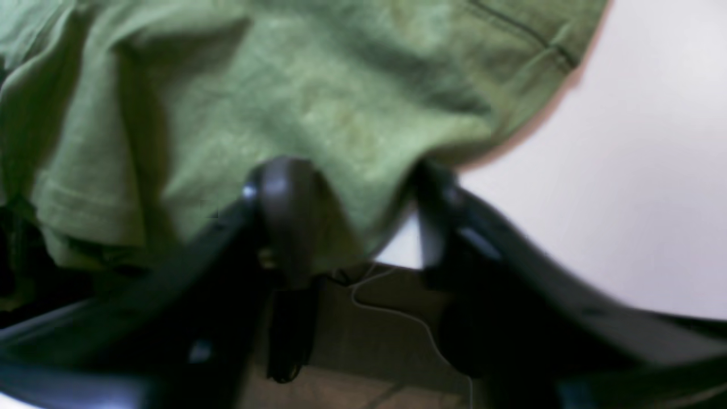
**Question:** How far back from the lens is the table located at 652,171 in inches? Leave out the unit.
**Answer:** 4.4

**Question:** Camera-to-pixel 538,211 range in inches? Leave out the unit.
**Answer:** 4.6

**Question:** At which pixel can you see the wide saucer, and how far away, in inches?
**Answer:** No wide saucer visible

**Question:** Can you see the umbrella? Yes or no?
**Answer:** No

